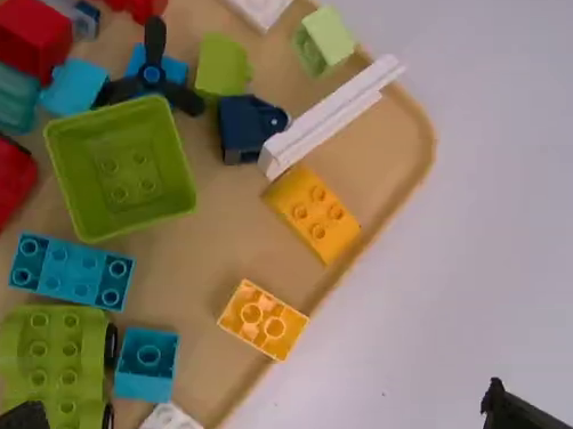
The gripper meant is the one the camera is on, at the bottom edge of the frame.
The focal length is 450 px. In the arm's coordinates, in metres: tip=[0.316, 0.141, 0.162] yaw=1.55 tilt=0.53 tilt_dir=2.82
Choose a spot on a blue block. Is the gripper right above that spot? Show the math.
Blue block: at (56, 268)
Spot straight below the gripper: (216, 327)
Error right in the image ~ -0.090 m
Error up in the image ~ 0.037 m
Image right, in the arm's axes = (cos(yaw), sin(yaw)) = (cos(1.55), sin(1.55)) = (0.021, 1.000)
Image up, in the arm's axes = (-sin(yaw), cos(yaw)) = (-1.000, 0.021)
Move = error right * image right + error up * image up = -0.090 * (0.021, 1.000) + 0.037 * (-1.000, 0.021) = (-0.039, -0.089) m
New position = tip + move = (0.316, 0.141) + (-0.039, -0.089) = (0.277, 0.052) m
Length of the move = sqrt((-0.039)**2 + (-0.089)**2) = 0.097 m
Lined up (within 0.02 m)? 0.097 >= 0.02, so no
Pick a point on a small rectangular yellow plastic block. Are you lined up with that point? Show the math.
Small rectangular yellow plastic block: at (264, 322)
Spot straight below the gripper: (216, 327)
Error right in the image ~ 0.027 m
Error up in the image ~ 0.005 m
Image right, in the arm's axes = (cos(yaw), sin(yaw)) = (cos(1.55), sin(1.55)) = (0.021, 1.000)
Image up, in the arm's axes = (-sin(yaw), cos(yaw)) = (-1.000, 0.021)
Move = error right * image right + error up * image up = 0.027 * (0.021, 1.000) + 0.005 * (-1.000, 0.021) = (-0.004, 0.027) m
New position = tip + move = (0.316, 0.141) + (-0.004, 0.027) = (0.312, 0.168) m
Length of the move = sqrt((-0.004)**2 + 0.027**2) = 0.027 m
Lined up (within 0.02 m)? 0.027 >= 0.02, so no
